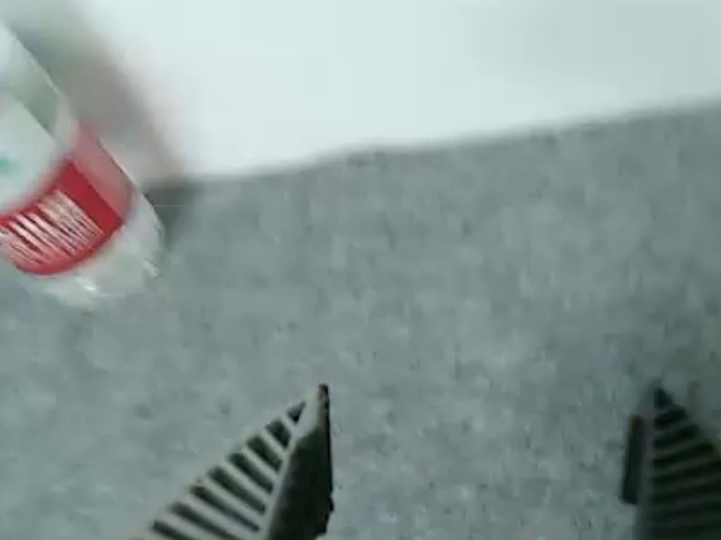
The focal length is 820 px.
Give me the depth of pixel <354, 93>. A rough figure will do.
39 cm

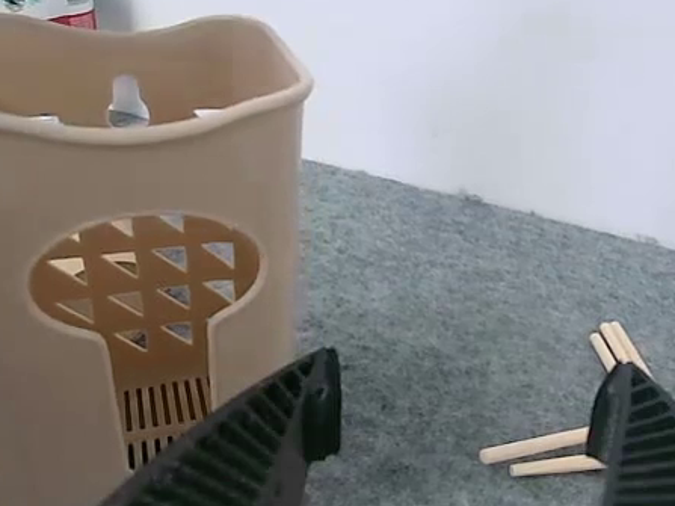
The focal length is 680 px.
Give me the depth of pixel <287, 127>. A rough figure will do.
15 cm

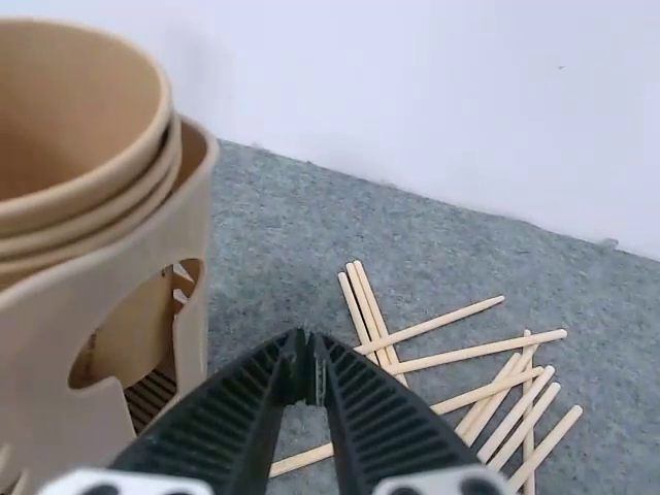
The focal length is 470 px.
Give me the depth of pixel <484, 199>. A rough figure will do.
43 cm

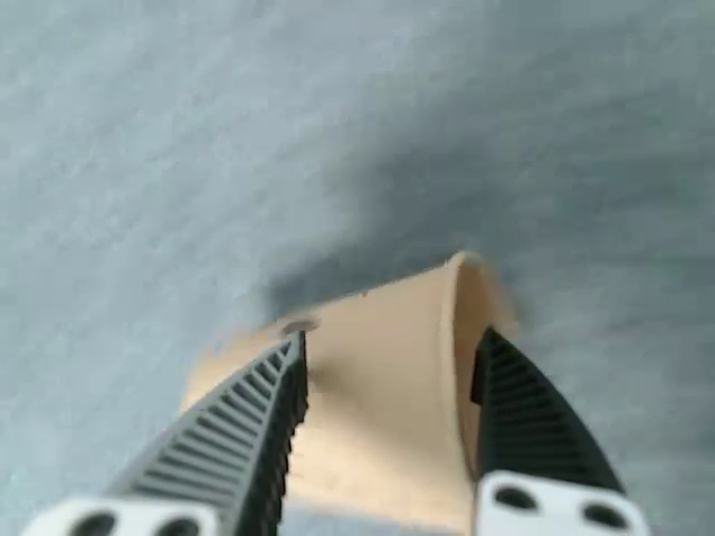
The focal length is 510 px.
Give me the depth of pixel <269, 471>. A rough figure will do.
9 cm

